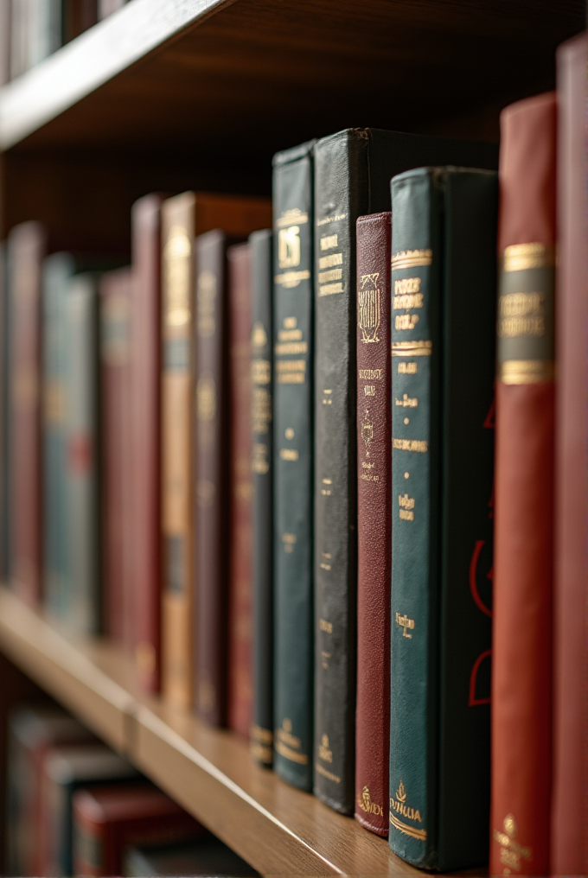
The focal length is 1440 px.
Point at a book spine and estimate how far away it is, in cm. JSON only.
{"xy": [415, 516], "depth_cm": 49.4}
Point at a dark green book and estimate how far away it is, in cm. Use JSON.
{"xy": [442, 510], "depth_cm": 48.9}
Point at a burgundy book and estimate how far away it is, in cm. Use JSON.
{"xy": [373, 524], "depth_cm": 52.2}
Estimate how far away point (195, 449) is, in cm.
67.9
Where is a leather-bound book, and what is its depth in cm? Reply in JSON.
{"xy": [335, 413], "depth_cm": 54.4}
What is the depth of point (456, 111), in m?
0.727
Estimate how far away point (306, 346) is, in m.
0.564
